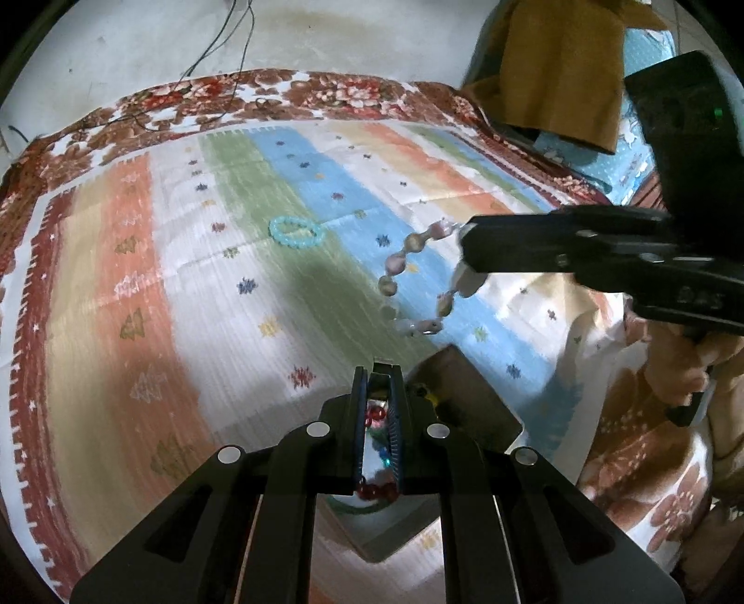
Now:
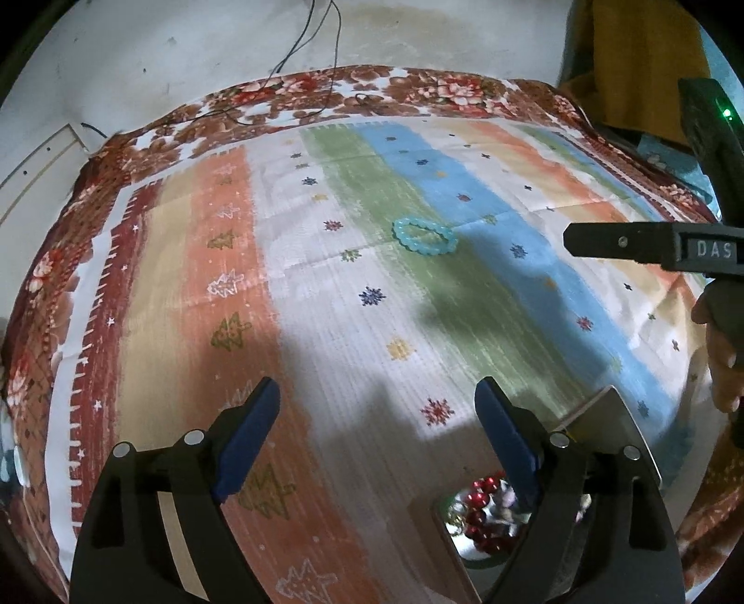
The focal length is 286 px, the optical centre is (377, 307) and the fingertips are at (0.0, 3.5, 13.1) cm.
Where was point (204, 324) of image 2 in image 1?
[113, 320]
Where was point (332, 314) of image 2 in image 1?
[214, 303]
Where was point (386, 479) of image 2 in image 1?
[263, 433]
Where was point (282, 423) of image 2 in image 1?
[179, 396]
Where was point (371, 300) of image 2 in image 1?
[246, 289]
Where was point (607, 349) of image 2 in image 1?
[471, 320]
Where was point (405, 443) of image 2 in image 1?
[275, 403]
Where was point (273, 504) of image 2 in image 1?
[177, 464]
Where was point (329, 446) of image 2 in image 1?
[216, 411]
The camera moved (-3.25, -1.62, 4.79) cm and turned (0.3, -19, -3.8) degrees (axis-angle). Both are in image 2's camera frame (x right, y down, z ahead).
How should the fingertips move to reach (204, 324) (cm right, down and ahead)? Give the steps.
In image 1: (113, 320)
Lens distortion: too large to triangulate
Estimated depth ~ 23.2 cm
Right of the camera ~ -16.1 cm
Down from the camera ~ 1.6 cm
Offset = (right, down, depth) - fingertips = (-16.1, 1.6, 23.2) - (0.0, 3.5, 13.1) = (-16.1, -1.9, 10.1) cm
Between the fingers? no
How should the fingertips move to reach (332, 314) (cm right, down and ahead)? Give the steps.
In image 1: (214, 303)
Lens distortion: too large to triangulate
Estimated depth ~ 24.5 cm
Right of the camera = (x - centre x) * depth / focal length = (332 - 377) * 24.5 / 286 = -3.9 cm
Down from the camera = (y - centre y) * depth / focal length = (314 - 307) * 24.5 / 286 = 0.6 cm
Offset = (right, down, depth) - fingertips = (-3.9, 0.6, 24.5) - (0.0, 3.5, 13.1) = (-3.9, -2.9, 11.4) cm
Between the fingers? no
